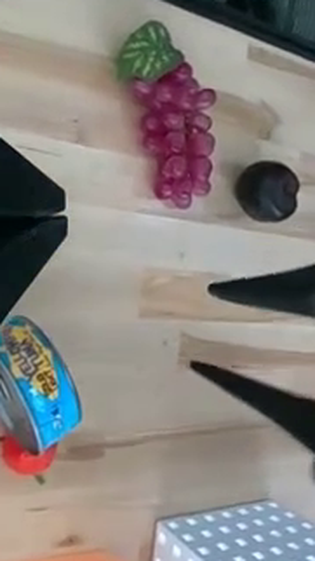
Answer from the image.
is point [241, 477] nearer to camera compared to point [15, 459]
no
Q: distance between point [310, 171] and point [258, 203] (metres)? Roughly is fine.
about 0.12 m
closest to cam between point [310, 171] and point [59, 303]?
point [59, 303]
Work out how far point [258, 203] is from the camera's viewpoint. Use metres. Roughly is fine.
about 0.51 m
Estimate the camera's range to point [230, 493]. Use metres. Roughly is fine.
about 0.58 m
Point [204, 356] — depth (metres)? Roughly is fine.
about 0.54 m
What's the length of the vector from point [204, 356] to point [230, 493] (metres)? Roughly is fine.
about 0.14 m
